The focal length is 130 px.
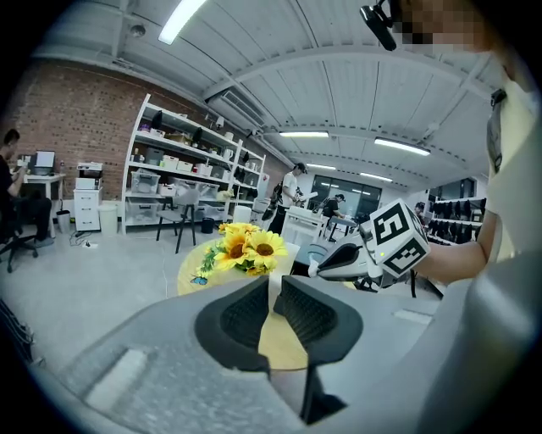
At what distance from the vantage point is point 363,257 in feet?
0.62

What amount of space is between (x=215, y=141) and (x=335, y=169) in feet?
15.03

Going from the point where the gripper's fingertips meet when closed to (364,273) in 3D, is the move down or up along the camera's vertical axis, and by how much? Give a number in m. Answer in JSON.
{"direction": "down", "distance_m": 0.043}

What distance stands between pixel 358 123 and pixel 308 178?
320.2cm

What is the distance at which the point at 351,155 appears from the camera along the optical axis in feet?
12.37

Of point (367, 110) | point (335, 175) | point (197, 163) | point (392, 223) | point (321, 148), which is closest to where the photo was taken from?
point (392, 223)

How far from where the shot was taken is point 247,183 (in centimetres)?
358.0

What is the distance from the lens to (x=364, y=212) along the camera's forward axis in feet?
15.69

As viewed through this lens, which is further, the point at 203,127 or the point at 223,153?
the point at 223,153

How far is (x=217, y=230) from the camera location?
251.5 cm

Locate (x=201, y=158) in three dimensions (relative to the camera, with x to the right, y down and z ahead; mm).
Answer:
(-1567, -1235, 2506)

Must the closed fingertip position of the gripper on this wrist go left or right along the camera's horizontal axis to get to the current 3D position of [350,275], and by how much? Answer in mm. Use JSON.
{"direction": "right", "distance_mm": 127}

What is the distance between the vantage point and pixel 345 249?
238 millimetres

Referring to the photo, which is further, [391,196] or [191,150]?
[391,196]

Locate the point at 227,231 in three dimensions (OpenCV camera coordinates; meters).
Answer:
(-0.098, 0.038, 0.268)

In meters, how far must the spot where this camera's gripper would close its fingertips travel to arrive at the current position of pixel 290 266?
0.40

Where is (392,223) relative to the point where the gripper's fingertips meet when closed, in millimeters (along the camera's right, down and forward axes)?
(161, -41, 32)

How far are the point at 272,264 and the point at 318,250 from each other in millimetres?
358

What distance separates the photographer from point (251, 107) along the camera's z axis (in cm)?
226.7

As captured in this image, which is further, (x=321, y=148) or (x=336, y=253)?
(x=321, y=148)

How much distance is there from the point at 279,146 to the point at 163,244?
4.93 m

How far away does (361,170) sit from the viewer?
13.807 ft

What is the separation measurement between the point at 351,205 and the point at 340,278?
5.75 meters

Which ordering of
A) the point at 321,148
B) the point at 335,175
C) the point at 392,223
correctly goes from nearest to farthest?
the point at 392,223
the point at 321,148
the point at 335,175

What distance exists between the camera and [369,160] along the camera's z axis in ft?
11.77

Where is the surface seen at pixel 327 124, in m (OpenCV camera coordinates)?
(1.308, -2.167, 2.563)

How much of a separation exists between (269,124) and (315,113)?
1382 mm
